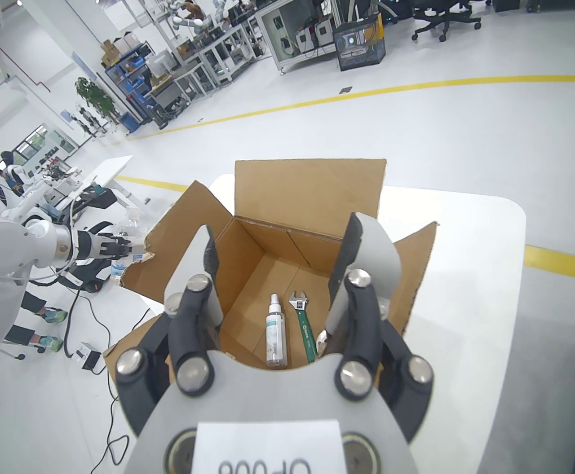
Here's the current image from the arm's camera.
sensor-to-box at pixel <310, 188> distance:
34.8 cm.
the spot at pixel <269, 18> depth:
302.8 cm.
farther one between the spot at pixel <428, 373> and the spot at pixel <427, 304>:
The spot at pixel <427, 304>.
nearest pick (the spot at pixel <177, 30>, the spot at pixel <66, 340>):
The spot at pixel <66, 340>.
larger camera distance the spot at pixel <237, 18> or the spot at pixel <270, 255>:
The spot at pixel <237, 18>.
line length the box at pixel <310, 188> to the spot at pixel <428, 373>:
30.4 cm.
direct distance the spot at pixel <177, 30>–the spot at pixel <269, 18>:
285.9 cm.
